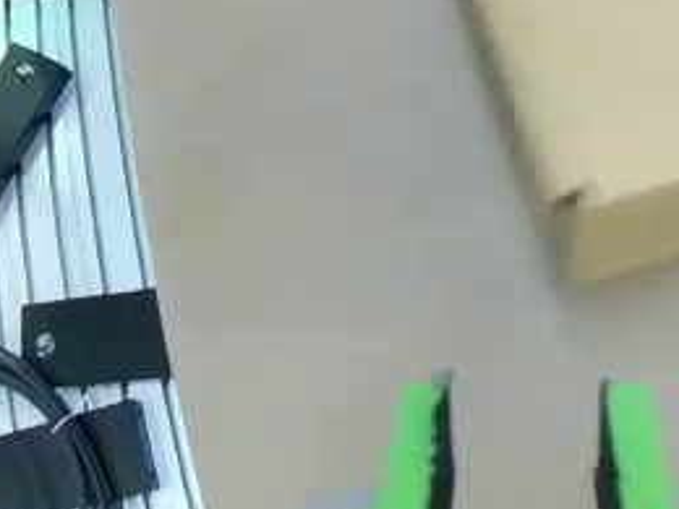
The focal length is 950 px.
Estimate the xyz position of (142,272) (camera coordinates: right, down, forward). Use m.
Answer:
(-0.136, 0.014, 0.632)

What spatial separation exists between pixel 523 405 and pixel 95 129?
1.337ft

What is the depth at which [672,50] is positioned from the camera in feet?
0.945

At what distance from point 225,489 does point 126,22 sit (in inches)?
10.23

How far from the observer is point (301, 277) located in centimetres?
44.3

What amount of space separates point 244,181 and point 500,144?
0.128m

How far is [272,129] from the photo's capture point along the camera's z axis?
1.531 feet

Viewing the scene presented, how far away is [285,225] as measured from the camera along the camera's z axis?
452 mm

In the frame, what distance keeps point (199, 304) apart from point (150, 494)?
0.648 ft

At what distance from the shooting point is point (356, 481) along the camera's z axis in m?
0.413

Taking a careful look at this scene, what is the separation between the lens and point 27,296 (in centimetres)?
64.8

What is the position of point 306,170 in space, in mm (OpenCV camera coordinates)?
(-16, -41, 456)

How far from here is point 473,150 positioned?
437mm

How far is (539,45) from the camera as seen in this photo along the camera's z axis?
301mm

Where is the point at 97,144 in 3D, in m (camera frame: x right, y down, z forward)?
(-0.179, -0.078, 0.669)

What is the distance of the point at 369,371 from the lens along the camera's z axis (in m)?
0.424

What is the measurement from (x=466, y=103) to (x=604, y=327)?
128 millimetres

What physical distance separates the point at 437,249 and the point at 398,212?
26mm
